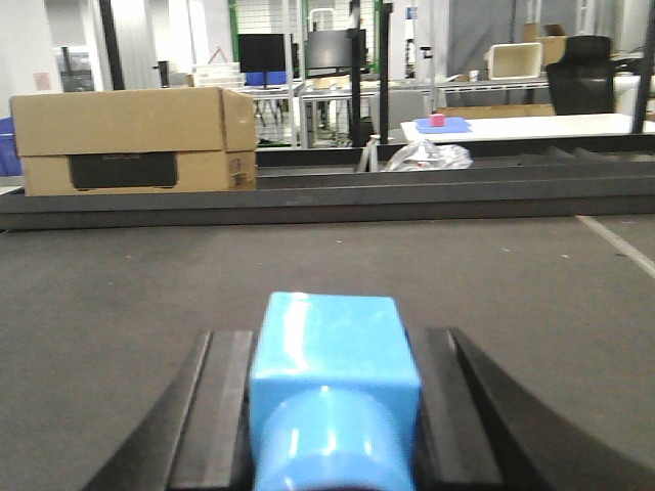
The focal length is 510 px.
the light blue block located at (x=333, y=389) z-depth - 8.3 cm
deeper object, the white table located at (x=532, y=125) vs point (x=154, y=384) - the white table located at (x=532, y=125)
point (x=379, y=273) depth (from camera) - 80.9 cm
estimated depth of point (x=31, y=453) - 48.3 cm
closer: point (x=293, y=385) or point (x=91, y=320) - point (x=293, y=385)
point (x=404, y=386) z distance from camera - 8.5 cm
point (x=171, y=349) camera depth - 64.0 cm
